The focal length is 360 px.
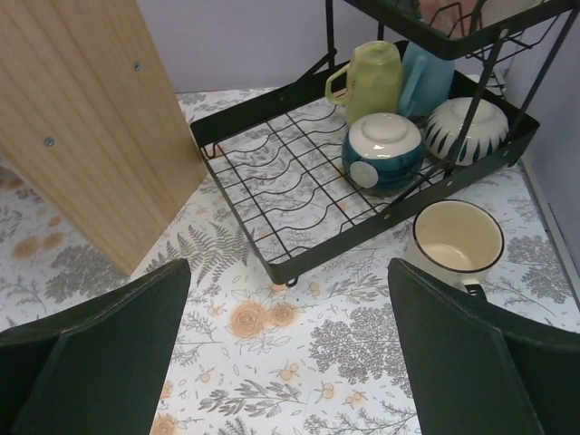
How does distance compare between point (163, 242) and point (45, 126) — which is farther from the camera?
point (163, 242)

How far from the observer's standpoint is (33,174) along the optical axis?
0.321 metres

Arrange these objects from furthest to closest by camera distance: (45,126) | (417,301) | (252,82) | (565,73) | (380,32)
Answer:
(252,82) → (380,32) → (565,73) → (45,126) → (417,301)

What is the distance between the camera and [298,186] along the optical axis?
1.705 ft

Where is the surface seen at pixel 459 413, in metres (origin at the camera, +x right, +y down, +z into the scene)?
(0.041, 0.047, 0.086)

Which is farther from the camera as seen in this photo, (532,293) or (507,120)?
(507,120)

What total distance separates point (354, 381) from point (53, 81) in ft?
1.335

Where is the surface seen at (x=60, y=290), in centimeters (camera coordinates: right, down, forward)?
(-30.9, 9.3, 47.4)

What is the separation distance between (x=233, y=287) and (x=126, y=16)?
320mm

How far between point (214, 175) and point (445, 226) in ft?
0.964

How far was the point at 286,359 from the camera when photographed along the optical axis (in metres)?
0.391

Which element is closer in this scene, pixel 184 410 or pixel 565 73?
pixel 184 410

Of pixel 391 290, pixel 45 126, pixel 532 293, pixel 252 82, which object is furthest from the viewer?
pixel 252 82

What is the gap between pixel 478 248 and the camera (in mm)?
382

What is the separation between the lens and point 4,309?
466mm

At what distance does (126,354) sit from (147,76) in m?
0.389

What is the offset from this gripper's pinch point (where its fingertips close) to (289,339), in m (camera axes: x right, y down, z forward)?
(0.000, 0.115, 0.254)

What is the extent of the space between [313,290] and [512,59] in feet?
1.754

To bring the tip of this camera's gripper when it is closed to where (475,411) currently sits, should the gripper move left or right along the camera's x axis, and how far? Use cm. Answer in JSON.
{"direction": "right", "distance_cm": 4.3}

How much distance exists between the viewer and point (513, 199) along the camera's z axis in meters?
0.479

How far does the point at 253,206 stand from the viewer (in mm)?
516

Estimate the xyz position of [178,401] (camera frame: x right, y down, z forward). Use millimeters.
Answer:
(-119, 192, 378)

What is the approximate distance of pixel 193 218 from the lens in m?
0.521

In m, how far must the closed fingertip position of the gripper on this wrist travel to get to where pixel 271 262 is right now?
0.317

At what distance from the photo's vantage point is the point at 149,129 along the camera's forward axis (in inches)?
16.95

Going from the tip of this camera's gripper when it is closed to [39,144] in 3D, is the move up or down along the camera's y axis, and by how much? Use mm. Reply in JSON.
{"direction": "up", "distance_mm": 88}

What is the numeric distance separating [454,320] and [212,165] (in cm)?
51.5
